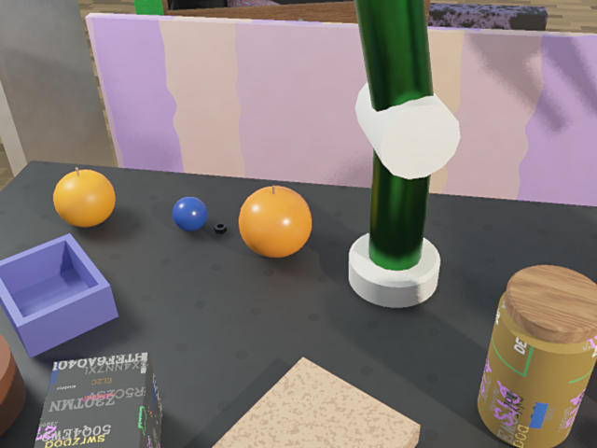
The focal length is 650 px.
The tray near [51, 285] and the jar near [539, 357] are 487 millimeters apart.
Looking through the camera, the ball near [189, 214] is about 731 millimeters away.
The z-distance from the camera to the jar near [539, 357] is 451 millimeters.
Comparing how far pixel [153, 95] and pixel [366, 218] are from the camera, the farther is pixel [153, 95].
Depth comparison of pixel [90, 266] and pixel [166, 217]: the farther is pixel [166, 217].
The camera depth at the tray near [51, 285] is 683 millimeters.
